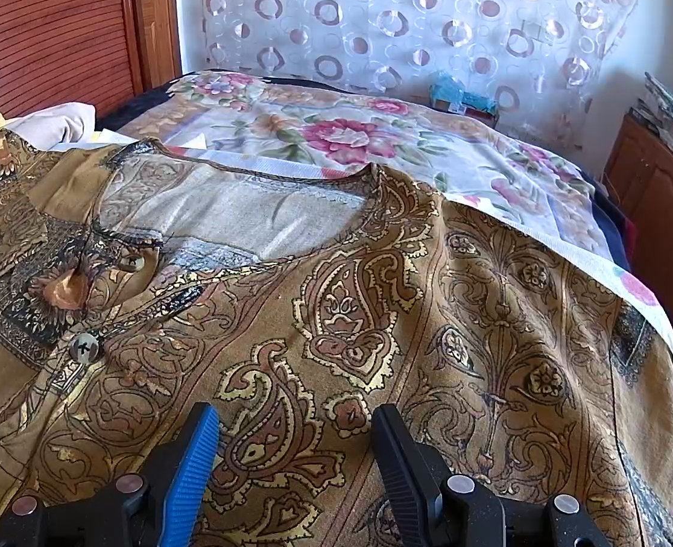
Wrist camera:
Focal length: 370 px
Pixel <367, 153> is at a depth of 855 millimeters.
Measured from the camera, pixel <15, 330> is 121 millimeters away.
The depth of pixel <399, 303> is 152 millimeters.
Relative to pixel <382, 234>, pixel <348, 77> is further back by 1533 millimeters.
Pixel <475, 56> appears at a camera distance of 1476 millimeters.
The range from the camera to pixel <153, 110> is 897 millimeters.
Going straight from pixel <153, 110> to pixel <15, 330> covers 992 millimeters.
